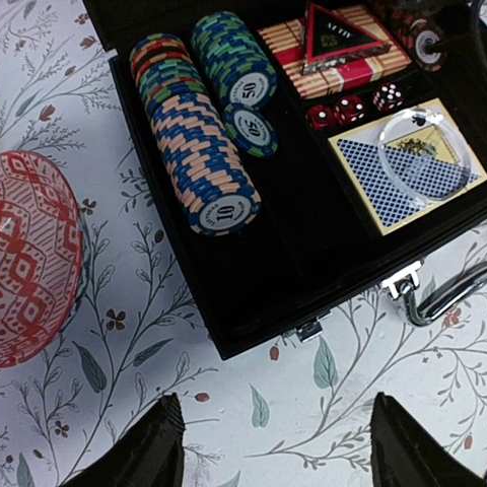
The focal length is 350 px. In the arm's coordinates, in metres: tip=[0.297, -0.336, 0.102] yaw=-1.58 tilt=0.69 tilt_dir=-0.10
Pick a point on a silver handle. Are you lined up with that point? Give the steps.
Silver handle: pixel (478, 276)
Going straight down, the gripper lands at: (266, 370)
Error right in the picture: about 0.140 m
Error up in the picture: about 0.051 m
Picture right, in the arm's axes = (cos(yaw), sin(yaw)) = (cos(-1.58), sin(-1.58)) = (-0.009, -1.000)
Picture up, in the arm's axes = (-sin(yaw), cos(yaw)) = (1.000, -0.009)
Move = error right * picture right + error up * picture up = 0.140 * (-0.009, -1.000) + 0.051 * (1.000, -0.009) = (0.050, -0.140) m
Goal = tip + move = (0.297, -0.336) + (0.050, -0.140) = (0.347, -0.476) m
Distance to move = sqrt(0.050^2 + (-0.140)^2) = 0.149 m
Lined up (within 0.02 m)? 0.149 >= 0.02, so no
